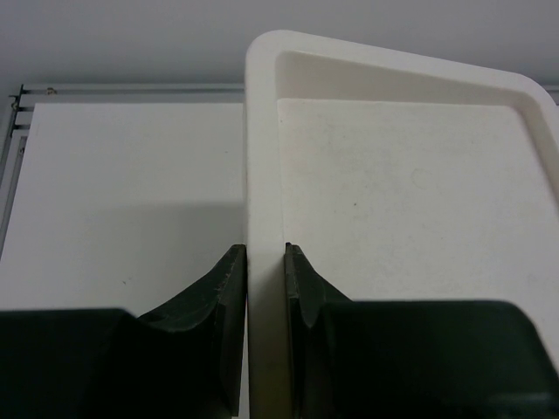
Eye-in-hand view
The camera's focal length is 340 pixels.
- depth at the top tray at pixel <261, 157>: 14.5cm
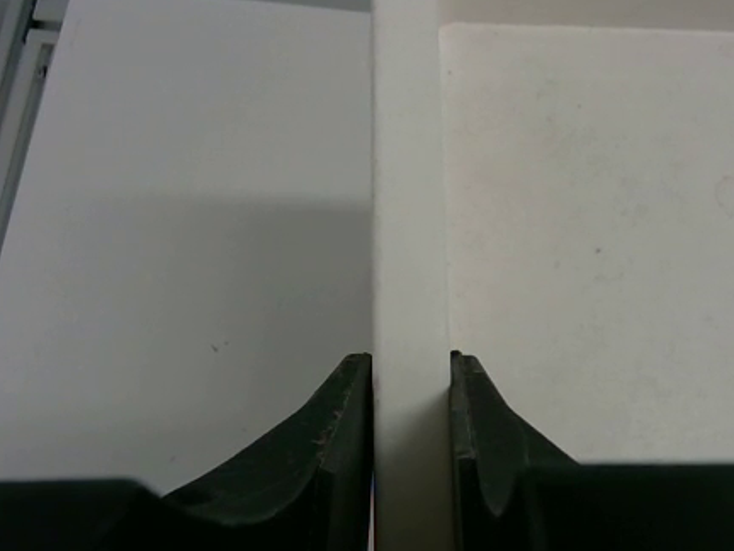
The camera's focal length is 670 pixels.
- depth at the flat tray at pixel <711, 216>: 16.3cm
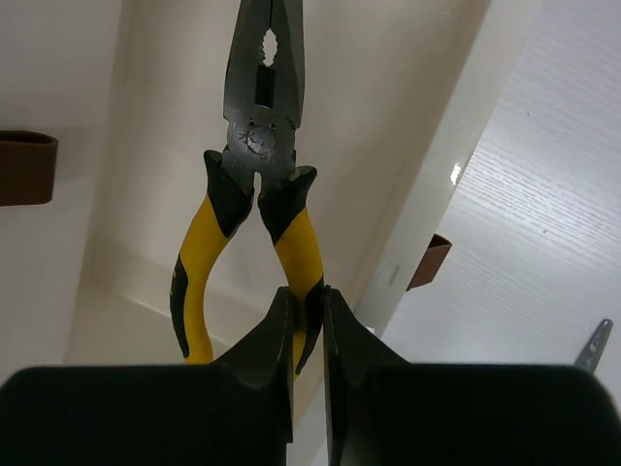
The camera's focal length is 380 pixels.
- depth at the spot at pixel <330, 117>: 20.2cm
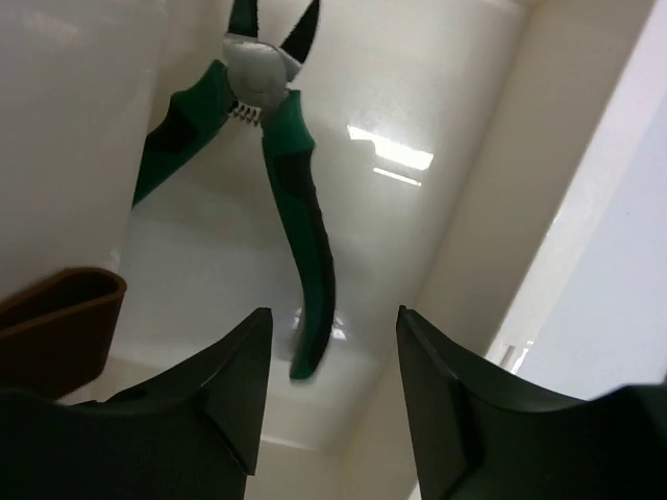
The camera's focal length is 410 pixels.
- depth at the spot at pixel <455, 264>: 17.4cm
